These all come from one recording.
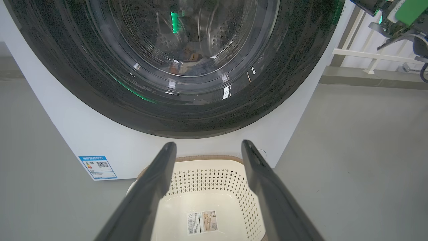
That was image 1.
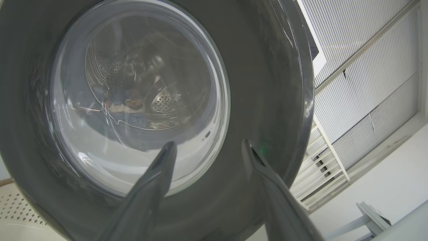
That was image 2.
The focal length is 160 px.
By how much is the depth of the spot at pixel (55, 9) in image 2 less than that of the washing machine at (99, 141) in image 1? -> 15.2 cm.
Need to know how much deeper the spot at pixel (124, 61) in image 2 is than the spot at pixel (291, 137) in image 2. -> 15.9 cm.
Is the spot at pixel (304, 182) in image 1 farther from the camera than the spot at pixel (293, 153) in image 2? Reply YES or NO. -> YES.
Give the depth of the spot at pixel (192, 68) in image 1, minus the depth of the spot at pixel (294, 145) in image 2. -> 16.5 cm.
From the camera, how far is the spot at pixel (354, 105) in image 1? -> 100.9 cm.
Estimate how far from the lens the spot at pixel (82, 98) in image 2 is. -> 33.2 cm.
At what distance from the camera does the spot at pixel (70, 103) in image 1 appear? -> 31.6 cm.
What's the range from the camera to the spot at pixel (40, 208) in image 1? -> 41.3 cm.
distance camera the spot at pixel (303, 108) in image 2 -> 17.6 cm.
